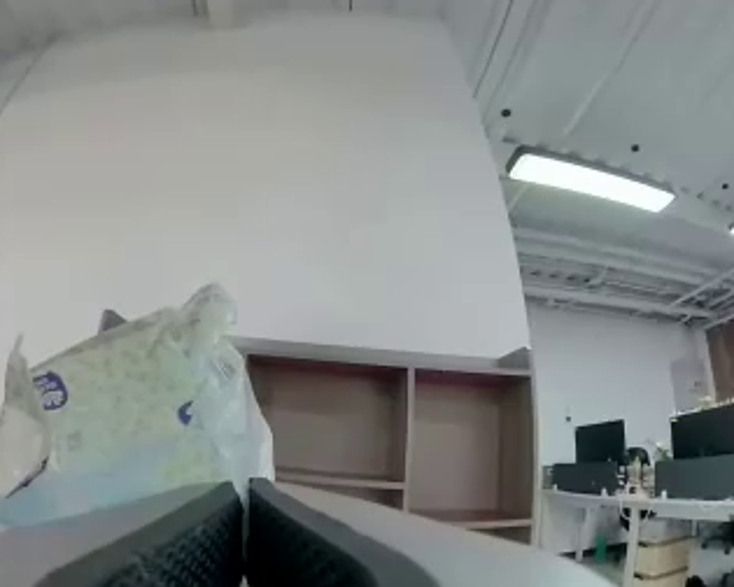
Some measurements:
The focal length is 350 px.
Q: What distance separates pixel column 455, row 138 from the camera?
A. 65.4 centimetres
B. 113.0 centimetres
C. 37.8 centimetres
D. 195.4 centimetres
A: B
Q: Checking: how far is pixel column 131, row 15 from my camera right now?
A. 559.0 centimetres
B. 114.6 centimetres
C. 329.6 centimetres
D. 194.3 centimetres
A: B
Q: For this image, determine the depth of pixel column 152, row 164.
A. 42.3 centimetres
B. 89.1 centimetres
C. 20.1 centimetres
D. 9.5 centimetres
A: B
Q: How far does pixel column 201, row 276 lie from the point of view of this shot?
A. 79.3 centimetres
B. 50.8 centimetres
A: A
Q: For this image, determine the depth of pixel column 502, row 131.
A. 186.3 centimetres
B. 388.9 centimetres
C. 811.9 centimetres
D. 89.2 centimetres
A: A
Q: Depth comparison between pixel column 19, row 294 and pixel column 378, row 96: which is farther?
A. pixel column 19, row 294
B. pixel column 378, row 96
A: B
